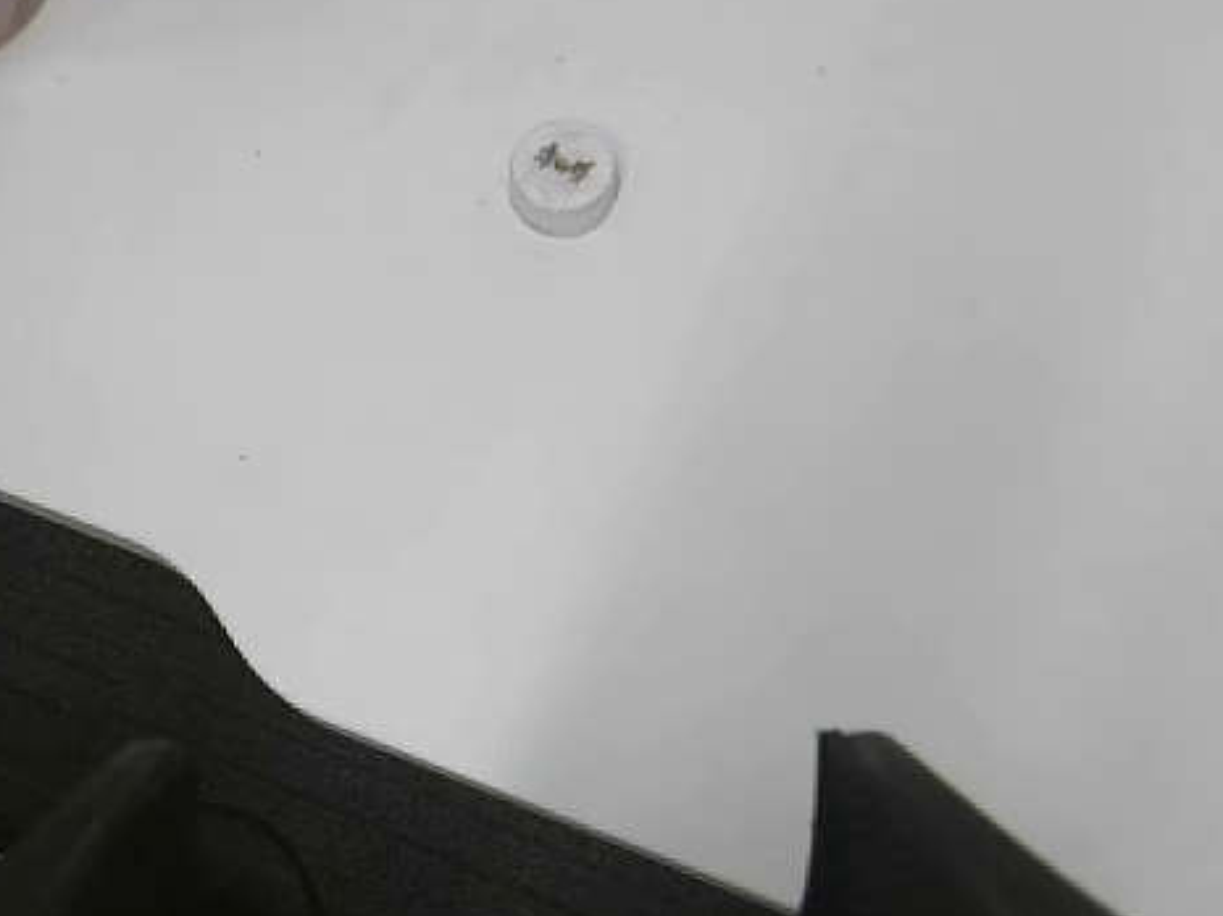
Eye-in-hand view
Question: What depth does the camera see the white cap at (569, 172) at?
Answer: Roughly 14.3 inches

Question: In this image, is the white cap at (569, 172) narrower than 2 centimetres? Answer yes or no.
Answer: No

